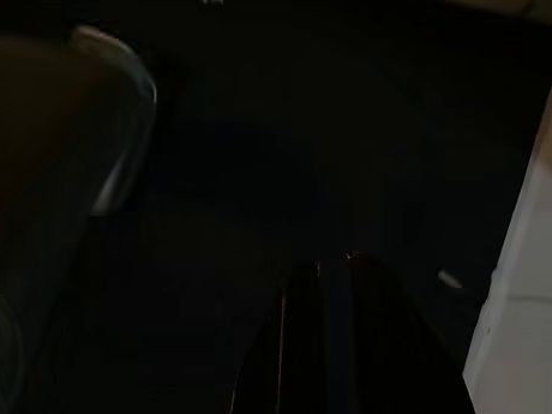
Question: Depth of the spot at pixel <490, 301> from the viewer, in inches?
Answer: It's roughly 25.3in from the lens.

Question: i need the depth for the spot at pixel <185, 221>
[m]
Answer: Around 0.618m.

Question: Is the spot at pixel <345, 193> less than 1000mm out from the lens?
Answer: yes

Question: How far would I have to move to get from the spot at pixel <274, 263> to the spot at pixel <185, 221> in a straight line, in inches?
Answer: Approximately 4.9in.

